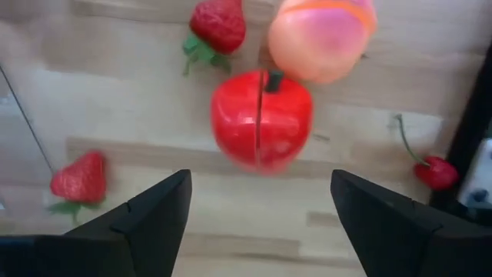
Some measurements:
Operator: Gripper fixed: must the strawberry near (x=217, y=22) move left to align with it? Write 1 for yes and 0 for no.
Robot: 0
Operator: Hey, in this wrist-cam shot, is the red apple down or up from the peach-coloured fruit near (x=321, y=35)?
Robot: down
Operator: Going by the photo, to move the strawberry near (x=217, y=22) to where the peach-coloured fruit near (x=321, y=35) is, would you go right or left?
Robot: right
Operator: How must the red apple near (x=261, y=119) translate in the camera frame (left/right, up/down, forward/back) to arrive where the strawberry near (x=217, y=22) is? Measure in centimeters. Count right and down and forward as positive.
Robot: (-2.3, -5.1, +0.3)
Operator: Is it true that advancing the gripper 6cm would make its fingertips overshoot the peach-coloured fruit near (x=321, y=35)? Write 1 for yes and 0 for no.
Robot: 1
